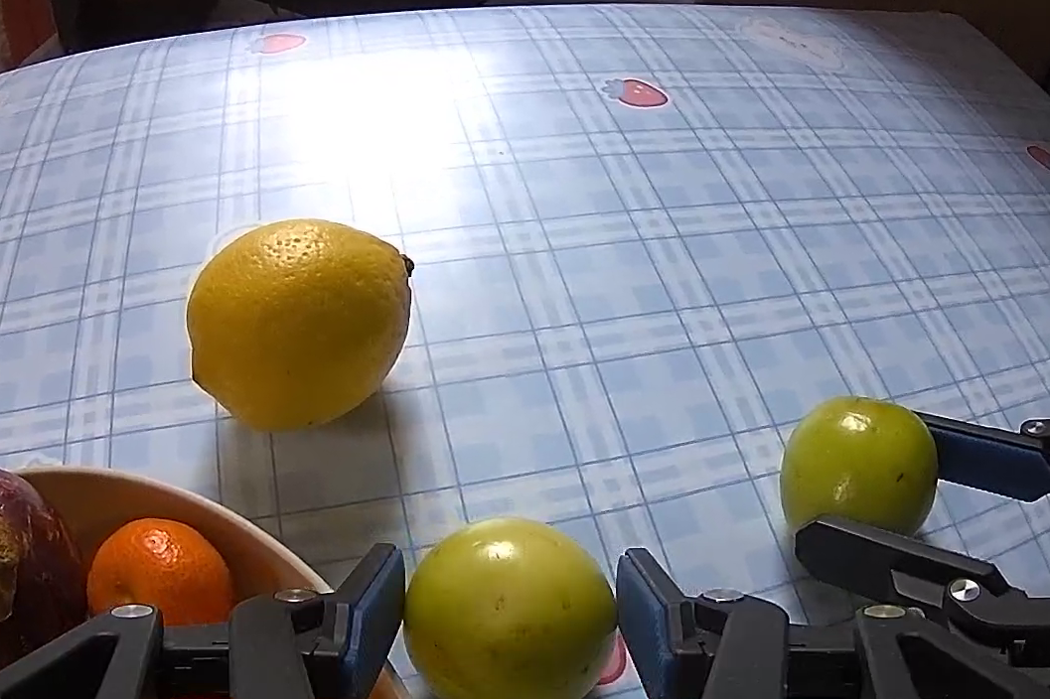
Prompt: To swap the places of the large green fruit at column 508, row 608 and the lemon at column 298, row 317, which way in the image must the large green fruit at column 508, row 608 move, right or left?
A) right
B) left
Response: B)

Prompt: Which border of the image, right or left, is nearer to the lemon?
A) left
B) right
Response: A)

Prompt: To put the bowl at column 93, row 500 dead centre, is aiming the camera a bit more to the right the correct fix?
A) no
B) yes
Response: A)

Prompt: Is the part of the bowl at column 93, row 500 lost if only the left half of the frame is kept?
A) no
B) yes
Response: A)

